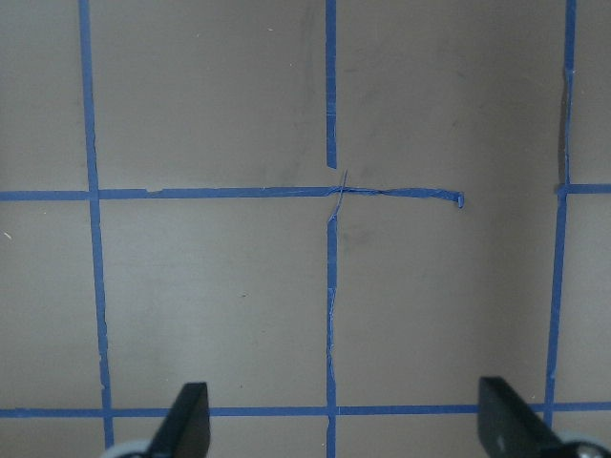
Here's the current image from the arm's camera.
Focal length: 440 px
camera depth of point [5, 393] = 47.2 cm
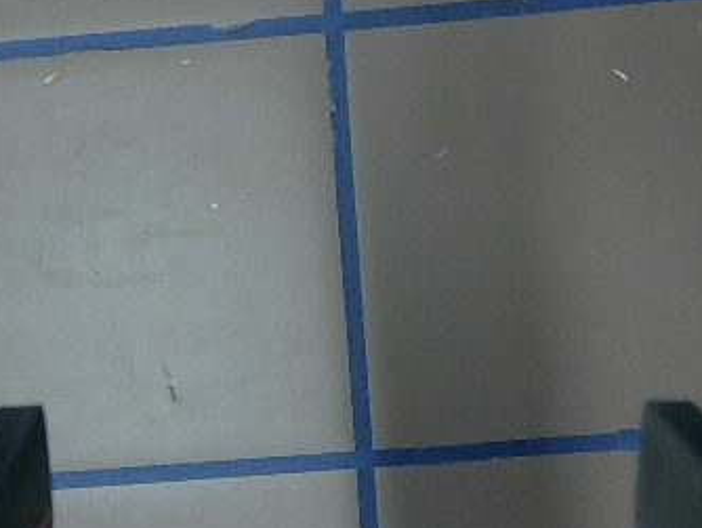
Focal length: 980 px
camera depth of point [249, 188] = 52.3 cm
